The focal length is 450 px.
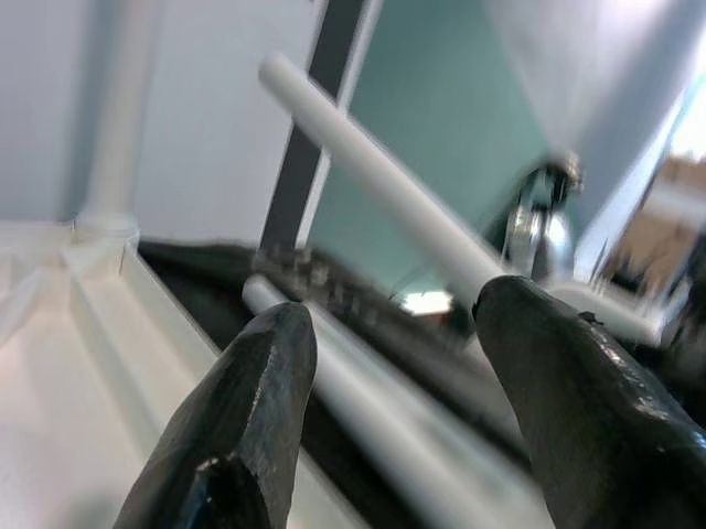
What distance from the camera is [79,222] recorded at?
382 millimetres

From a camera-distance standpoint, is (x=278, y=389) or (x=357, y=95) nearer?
(x=278, y=389)

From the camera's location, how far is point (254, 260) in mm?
554

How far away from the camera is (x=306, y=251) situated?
0.661m

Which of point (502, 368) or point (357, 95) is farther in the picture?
point (357, 95)

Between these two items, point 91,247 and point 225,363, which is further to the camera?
point 91,247

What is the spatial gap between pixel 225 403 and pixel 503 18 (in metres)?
0.986

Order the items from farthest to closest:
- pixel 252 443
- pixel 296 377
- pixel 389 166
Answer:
pixel 389 166 → pixel 296 377 → pixel 252 443

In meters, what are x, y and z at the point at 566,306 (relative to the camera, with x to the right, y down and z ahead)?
(0.040, 0.007, 0.084)

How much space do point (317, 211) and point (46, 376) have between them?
2.197 ft

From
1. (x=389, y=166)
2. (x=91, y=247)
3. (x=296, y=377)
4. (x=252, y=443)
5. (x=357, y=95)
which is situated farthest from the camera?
(x=357, y=95)

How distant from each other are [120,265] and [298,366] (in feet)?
1.236

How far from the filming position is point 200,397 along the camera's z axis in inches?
2.54

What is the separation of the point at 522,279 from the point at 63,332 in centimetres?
33.9

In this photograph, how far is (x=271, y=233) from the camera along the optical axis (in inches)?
31.87

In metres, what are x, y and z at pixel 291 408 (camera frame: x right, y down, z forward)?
(-0.011, 0.024, 0.077)

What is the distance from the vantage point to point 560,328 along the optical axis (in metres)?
0.075

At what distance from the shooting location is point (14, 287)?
13.60 inches

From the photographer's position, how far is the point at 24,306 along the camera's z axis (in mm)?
335

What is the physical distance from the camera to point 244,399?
0.063 meters

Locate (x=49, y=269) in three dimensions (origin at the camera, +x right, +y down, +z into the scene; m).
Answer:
(-0.250, 0.000, 0.361)

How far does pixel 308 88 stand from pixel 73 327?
24.6 centimetres
